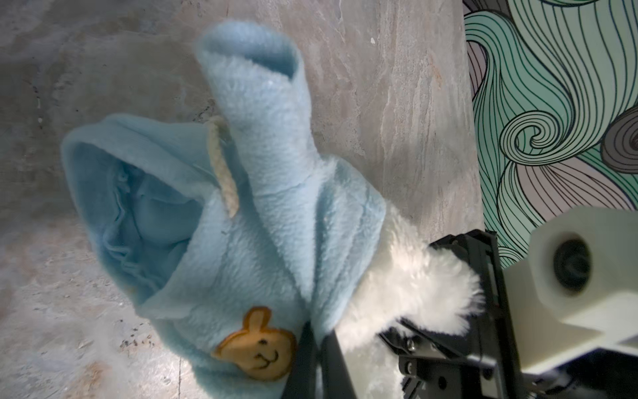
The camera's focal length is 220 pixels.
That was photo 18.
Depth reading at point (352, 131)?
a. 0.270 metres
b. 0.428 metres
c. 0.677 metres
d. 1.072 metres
a. 0.270 metres
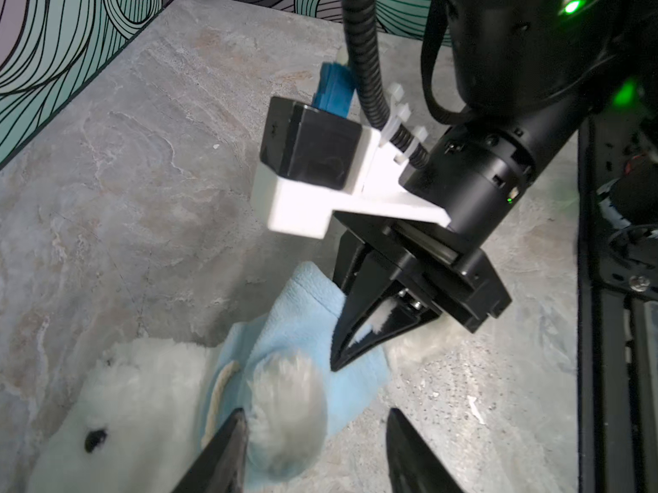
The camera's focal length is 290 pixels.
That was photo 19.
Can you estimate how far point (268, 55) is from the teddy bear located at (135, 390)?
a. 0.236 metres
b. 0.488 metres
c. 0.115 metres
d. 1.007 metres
b. 0.488 metres
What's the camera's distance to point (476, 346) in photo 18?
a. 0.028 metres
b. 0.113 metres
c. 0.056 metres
b. 0.113 metres
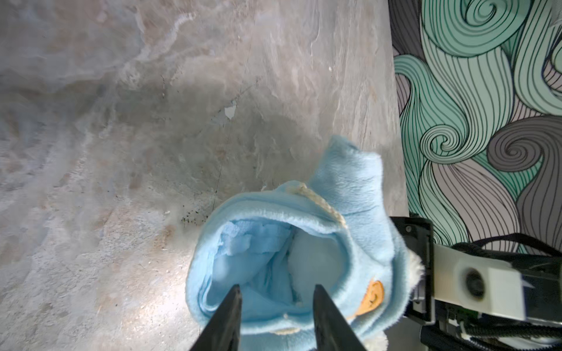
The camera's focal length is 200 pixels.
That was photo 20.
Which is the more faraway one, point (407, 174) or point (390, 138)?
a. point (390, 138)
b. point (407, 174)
b. point (407, 174)
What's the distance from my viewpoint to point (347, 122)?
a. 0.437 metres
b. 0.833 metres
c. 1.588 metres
a. 0.437 metres
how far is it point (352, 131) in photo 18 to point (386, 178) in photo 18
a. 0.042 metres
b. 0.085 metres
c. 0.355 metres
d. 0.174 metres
b. 0.085 metres
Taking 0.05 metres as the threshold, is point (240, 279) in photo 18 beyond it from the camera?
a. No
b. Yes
b. Yes
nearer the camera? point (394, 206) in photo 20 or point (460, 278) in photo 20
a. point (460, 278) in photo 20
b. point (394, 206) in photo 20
a. point (460, 278) in photo 20
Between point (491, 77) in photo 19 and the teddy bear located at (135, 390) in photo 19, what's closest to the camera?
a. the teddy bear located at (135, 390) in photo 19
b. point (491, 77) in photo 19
b. point (491, 77) in photo 19
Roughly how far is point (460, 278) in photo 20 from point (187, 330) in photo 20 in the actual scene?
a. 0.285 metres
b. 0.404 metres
a. 0.285 metres
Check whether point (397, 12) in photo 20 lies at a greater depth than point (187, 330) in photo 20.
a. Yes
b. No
a. Yes
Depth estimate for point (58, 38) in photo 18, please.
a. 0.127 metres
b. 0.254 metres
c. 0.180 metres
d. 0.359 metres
a. 0.127 metres
